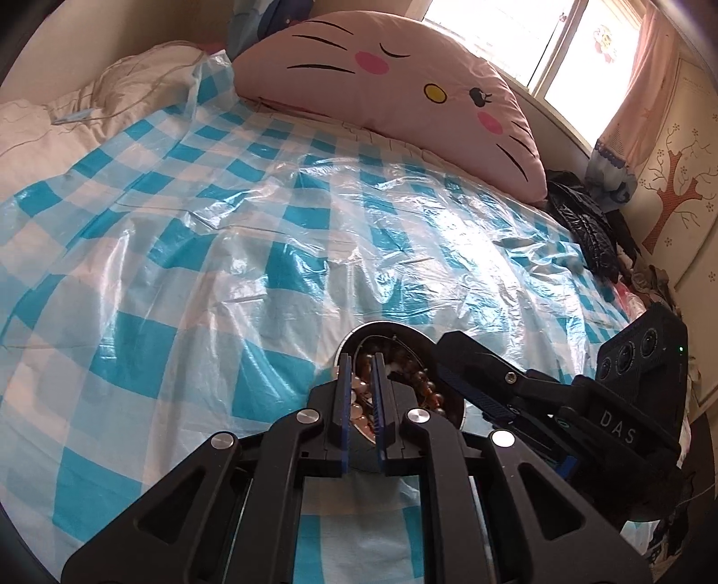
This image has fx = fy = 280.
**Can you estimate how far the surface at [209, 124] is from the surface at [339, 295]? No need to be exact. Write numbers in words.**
Forty-eight centimetres.

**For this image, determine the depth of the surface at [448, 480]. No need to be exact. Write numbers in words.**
Five centimetres.

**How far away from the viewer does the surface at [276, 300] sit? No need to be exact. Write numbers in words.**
Twenty-one centimetres.

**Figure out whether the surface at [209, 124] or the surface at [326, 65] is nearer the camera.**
The surface at [209, 124].

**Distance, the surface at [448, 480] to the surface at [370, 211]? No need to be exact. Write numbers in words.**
Thirty-nine centimetres.

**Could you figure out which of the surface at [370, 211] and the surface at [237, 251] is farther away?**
The surface at [370, 211].

